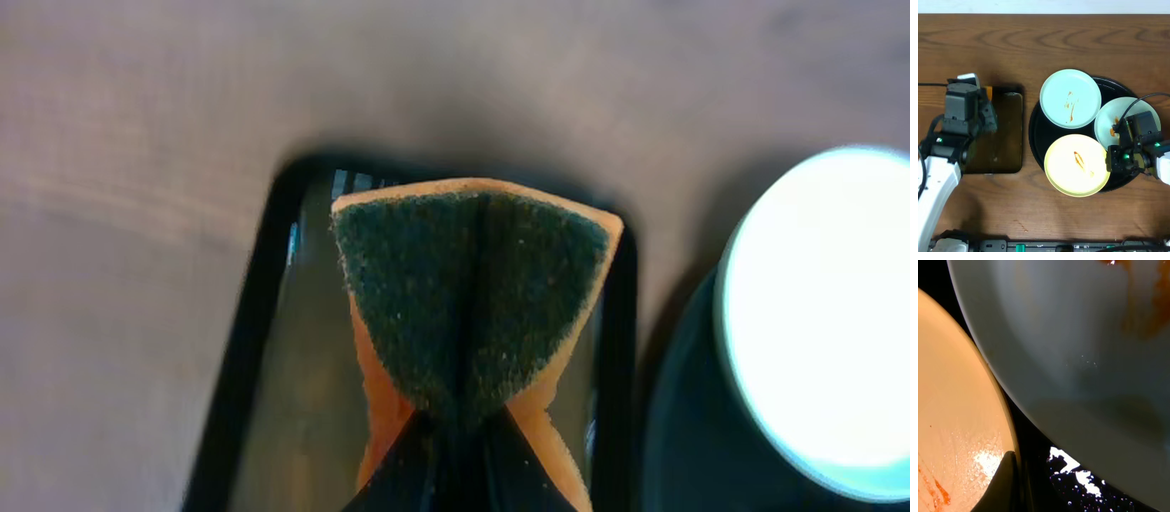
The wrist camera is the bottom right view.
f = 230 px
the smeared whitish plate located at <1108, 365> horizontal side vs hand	right
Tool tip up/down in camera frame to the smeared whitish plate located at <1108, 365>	up
